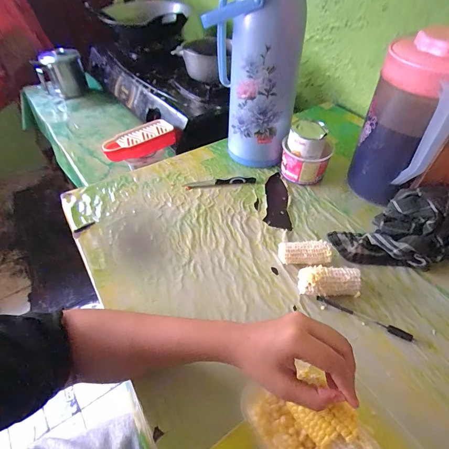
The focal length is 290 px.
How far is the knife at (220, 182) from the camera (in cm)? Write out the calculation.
Edge pixels: (185, 185), (256, 179)
Actual span across the line of sight ≈ 14.9 cm
Span in pixels = √((256 − 185)² + (185 − 179)²) = 71 px
Distance = focal length × actual span ÷ span in pixels = 290 × 14.9 ÷ 71 = 60.9 cm
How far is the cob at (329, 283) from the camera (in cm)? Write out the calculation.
Edge pixels: (298, 279), (361, 283)
Actual span across the line of sight ≈ 9.3 cm
Span in pixels = √((361 − 298)² + (283 − 279)²) = 63 px
Distance = focal length × actual span ÷ span in pixels = 290 × 9.3 ÷ 63 = 42.8 cm
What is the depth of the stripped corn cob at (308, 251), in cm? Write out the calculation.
Edge pixels: (278, 255), (331, 251)
Actual span across the line of sight ≈ 8.7 cm
Span in pixels = √((331 − 278)² + (255 − 251)²) = 53 px
Distance = focal length × actual span ÷ span in pixels = 290 × 8.7 ÷ 53 = 47.6 cm
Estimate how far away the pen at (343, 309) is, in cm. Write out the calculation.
Edge pixels: (317, 296), (415, 340)
Actual span across the line of sight ≈ 15.1 cm
Span in pixels = √((415 − 317)² + (340 − 296)²) = 107 px
Distance = focal length × actual span ÷ span in pixels = 290 × 15.1 ÷ 107 = 40.9 cm
